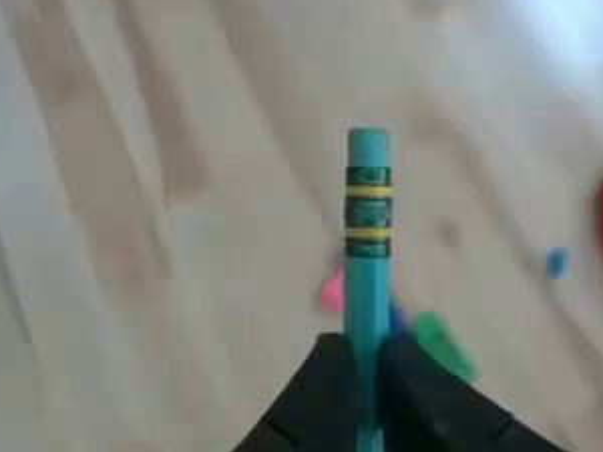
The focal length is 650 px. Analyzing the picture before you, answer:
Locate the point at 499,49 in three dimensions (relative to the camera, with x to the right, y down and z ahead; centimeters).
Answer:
(15.2, -13.5, 50.1)

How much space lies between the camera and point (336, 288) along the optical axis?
39.6cm

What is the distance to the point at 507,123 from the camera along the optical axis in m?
0.47

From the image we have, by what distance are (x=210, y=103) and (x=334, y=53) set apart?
0.330 ft

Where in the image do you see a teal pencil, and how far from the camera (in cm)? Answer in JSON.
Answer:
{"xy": [366, 276], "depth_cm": 10.2}

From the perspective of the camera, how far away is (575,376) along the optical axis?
0.40m

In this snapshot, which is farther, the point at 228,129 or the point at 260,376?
the point at 228,129

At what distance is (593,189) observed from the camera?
1.504 feet

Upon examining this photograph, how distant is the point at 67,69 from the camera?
44.1 centimetres

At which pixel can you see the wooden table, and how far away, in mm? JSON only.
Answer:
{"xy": [21, 238], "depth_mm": 387}

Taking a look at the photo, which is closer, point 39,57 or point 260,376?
point 260,376

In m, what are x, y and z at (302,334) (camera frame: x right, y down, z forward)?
(0.001, 0.064, 0.386)

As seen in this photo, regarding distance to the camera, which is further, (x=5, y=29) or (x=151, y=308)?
(x=5, y=29)

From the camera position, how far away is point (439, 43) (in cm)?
49.5

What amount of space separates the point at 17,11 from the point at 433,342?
13.96 inches

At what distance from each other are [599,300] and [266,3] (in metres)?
0.31

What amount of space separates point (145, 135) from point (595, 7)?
14.90 inches

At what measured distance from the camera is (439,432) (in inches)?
2.80

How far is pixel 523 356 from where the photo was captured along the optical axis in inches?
15.69
